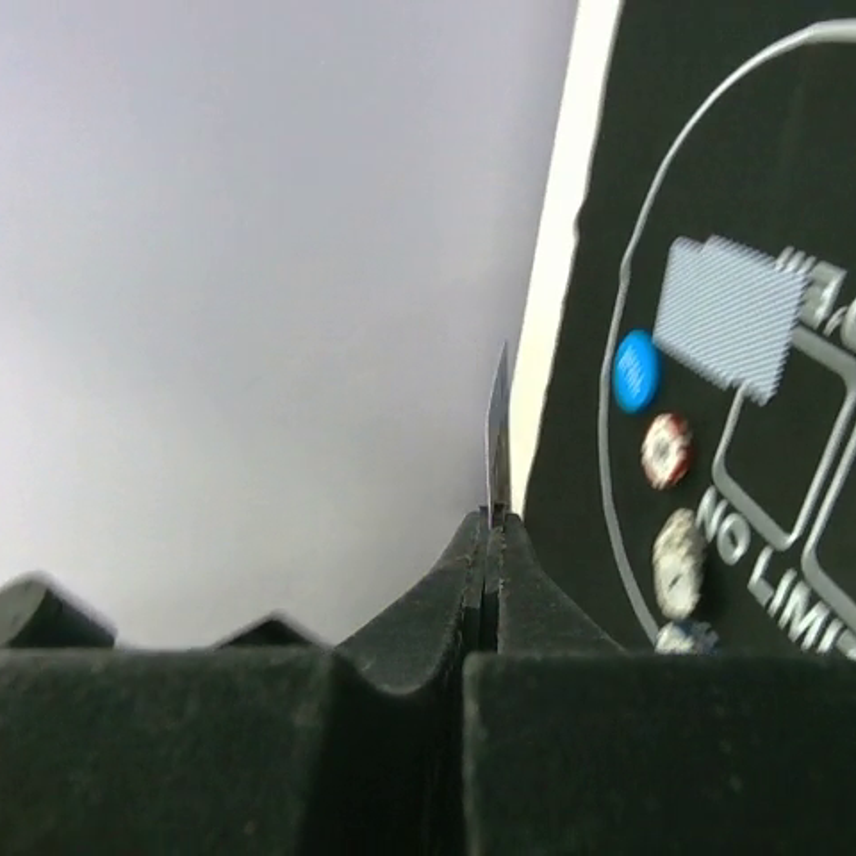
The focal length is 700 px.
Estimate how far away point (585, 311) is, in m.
0.549
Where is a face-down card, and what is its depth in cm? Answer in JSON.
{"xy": [728, 320], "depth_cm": 37.5}
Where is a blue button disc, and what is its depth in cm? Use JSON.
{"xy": [635, 375], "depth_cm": 46.1}
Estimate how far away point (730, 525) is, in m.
0.374
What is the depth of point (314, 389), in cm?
70.8
